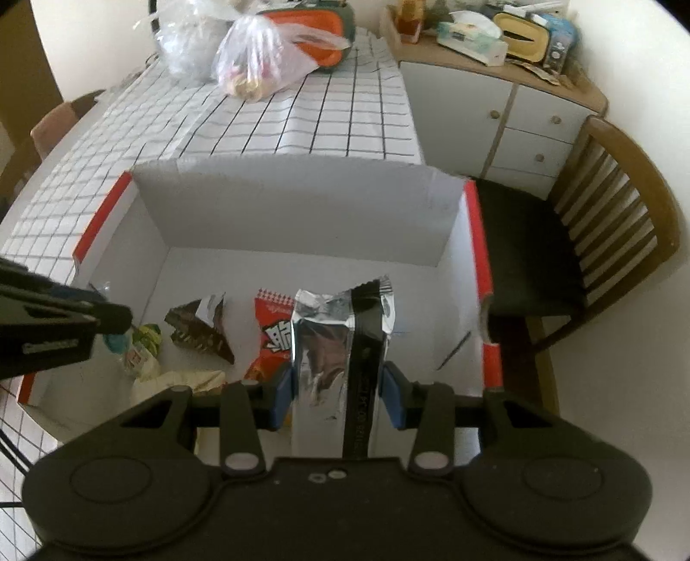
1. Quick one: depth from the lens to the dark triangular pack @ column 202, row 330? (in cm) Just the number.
22.4
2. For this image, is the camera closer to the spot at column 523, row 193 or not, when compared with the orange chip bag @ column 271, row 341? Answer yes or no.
No
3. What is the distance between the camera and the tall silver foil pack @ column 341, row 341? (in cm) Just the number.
12.4
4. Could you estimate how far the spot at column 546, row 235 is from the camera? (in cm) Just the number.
72.6
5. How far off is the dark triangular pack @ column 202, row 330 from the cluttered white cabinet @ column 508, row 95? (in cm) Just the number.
78.9
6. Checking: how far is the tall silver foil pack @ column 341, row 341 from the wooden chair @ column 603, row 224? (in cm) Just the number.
84.6
